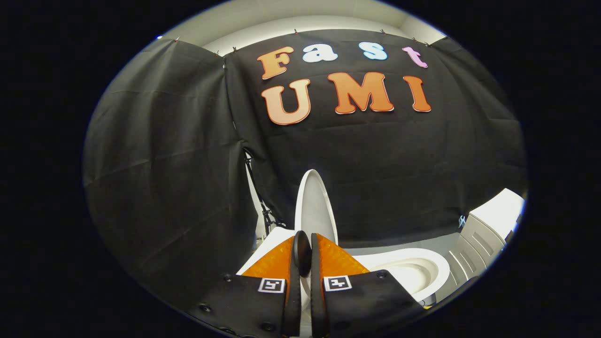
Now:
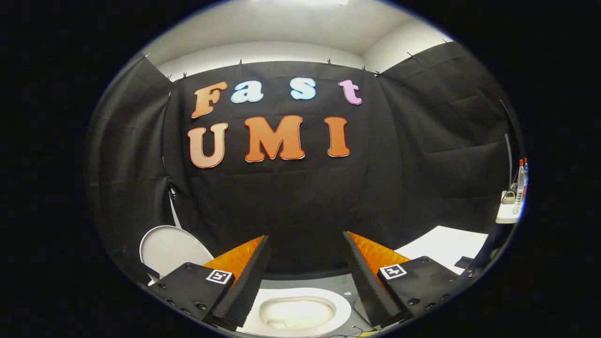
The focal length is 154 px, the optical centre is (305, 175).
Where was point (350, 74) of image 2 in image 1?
[406, 42]
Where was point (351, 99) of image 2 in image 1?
[418, 63]
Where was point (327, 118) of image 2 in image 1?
[404, 76]
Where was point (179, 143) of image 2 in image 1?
[250, 106]
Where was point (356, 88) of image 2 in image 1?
[418, 54]
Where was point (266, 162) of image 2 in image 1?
[357, 114]
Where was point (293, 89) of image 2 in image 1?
[364, 50]
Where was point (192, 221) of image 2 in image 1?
[269, 186]
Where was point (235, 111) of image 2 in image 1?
[312, 70]
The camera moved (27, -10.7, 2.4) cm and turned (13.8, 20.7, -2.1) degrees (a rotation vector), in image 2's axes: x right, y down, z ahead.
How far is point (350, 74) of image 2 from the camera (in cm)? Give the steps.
Same point in image 1: (406, 42)
Lens distortion: too large to triangulate
Estimated depth ≈ 121.1 cm
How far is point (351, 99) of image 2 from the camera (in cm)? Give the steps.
Same point in image 1: (418, 63)
Lens distortion: too large to triangulate
Estimated depth ≈ 116.5 cm
